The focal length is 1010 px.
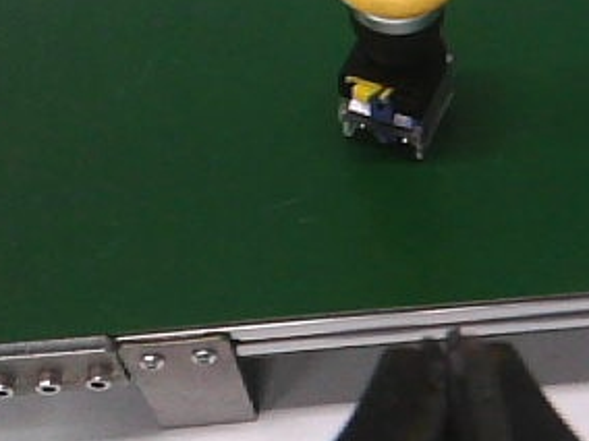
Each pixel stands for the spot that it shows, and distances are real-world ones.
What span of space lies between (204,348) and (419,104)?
0.100 meters

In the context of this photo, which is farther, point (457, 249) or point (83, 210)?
point (83, 210)

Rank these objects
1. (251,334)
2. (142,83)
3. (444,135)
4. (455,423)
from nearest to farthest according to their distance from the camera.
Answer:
(455,423) → (251,334) → (444,135) → (142,83)

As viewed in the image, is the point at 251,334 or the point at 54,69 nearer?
the point at 251,334

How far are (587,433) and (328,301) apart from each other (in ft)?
0.376

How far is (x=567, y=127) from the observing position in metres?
0.339

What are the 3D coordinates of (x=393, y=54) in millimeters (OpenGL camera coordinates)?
(29, 50, -304)

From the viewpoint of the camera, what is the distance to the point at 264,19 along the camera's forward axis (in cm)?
37.9

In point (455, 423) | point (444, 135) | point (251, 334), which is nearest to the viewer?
point (455, 423)

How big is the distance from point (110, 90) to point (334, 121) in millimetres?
80

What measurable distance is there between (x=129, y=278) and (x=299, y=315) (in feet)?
0.180

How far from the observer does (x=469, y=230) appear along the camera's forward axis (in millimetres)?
322

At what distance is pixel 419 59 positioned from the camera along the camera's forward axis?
30.8 centimetres

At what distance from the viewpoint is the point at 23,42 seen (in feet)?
1.259

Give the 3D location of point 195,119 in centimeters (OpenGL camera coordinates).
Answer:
(-3.3, 3.5, -35.7)

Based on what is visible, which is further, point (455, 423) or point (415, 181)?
point (415, 181)

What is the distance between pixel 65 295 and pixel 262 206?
0.065 meters

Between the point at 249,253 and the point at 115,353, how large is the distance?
4.9cm

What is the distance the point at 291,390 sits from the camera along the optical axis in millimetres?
377

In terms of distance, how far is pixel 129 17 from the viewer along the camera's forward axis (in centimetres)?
38.5

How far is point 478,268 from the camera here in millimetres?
314

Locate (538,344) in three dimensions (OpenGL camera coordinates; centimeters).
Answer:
(9.1, -4.7, -37.5)

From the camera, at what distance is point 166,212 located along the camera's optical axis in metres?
0.339
